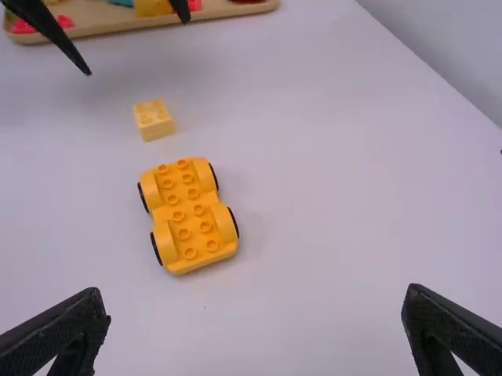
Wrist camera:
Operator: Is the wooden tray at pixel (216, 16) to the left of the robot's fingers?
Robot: Yes.
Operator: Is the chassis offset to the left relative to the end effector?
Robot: Yes.
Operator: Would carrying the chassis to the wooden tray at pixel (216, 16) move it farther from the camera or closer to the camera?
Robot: farther
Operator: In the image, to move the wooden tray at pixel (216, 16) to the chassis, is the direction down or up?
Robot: down
